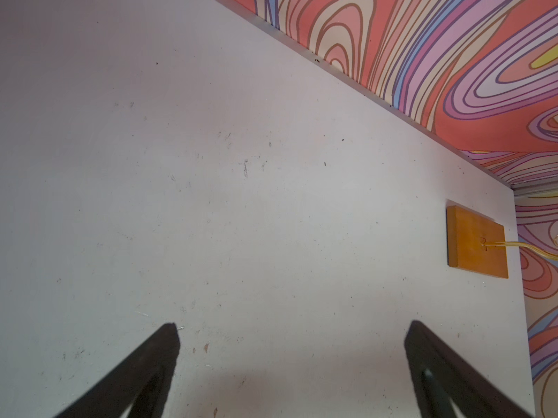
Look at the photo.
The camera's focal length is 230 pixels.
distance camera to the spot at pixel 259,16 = 37.3 centimeters
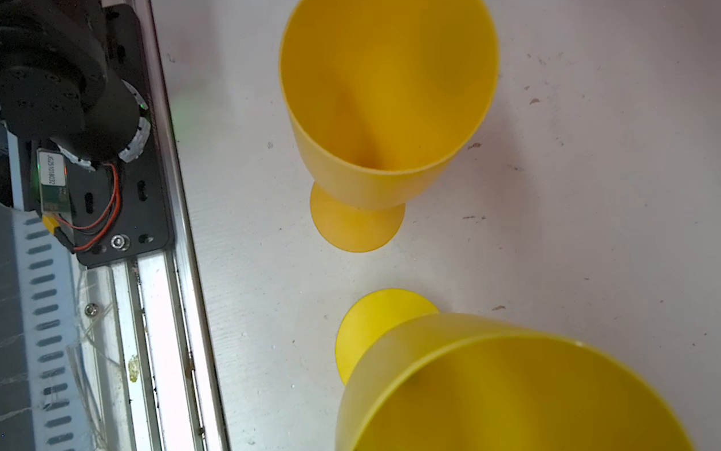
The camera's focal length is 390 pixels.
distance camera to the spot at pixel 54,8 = 17.8 centimeters
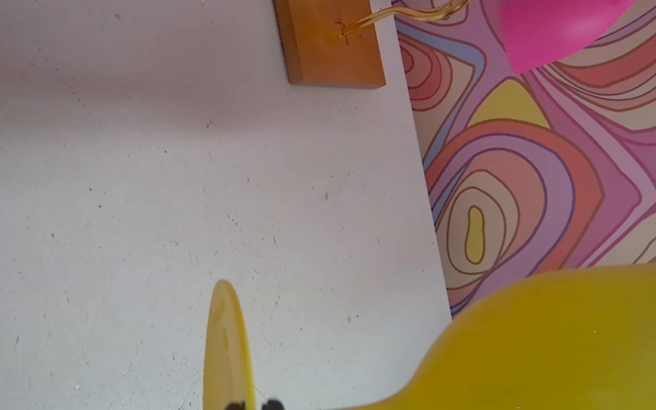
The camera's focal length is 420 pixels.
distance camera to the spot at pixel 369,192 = 59.2 centimeters
